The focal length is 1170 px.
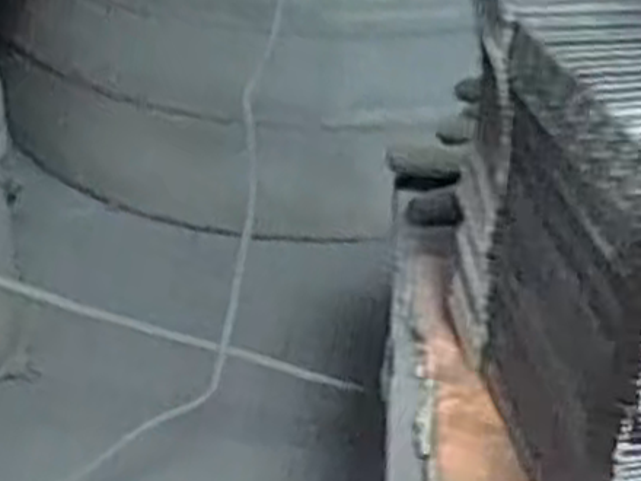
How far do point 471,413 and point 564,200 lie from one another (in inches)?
8.44

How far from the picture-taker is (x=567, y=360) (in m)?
0.637

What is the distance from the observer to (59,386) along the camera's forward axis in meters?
1.503

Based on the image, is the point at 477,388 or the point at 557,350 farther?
the point at 477,388

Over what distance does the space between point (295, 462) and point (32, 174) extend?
0.701 m

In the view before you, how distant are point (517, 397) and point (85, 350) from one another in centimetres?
84.8

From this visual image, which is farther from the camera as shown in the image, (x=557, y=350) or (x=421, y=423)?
(x=421, y=423)

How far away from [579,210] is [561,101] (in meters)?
0.067

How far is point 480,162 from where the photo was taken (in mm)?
742

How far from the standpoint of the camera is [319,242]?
1.765 meters

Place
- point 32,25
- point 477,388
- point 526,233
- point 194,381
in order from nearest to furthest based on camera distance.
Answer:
1. point 526,233
2. point 477,388
3. point 194,381
4. point 32,25

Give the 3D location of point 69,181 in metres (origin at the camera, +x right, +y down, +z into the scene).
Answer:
(-0.384, -0.090, 1.873)

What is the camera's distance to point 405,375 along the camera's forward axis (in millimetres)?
839

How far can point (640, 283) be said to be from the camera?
56.0cm

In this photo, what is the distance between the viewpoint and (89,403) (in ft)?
4.961

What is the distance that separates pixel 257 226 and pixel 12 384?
0.435 meters

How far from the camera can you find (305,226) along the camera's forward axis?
1755 millimetres

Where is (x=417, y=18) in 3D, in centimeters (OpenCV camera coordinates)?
(13.0, -29.7, 156.4)

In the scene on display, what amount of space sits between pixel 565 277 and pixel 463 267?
188mm

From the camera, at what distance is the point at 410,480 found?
739mm

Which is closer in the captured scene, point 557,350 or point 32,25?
point 557,350

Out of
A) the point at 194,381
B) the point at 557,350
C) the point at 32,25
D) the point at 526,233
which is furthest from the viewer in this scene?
the point at 32,25

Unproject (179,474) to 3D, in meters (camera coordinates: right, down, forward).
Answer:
(-0.162, 0.273, 1.386)
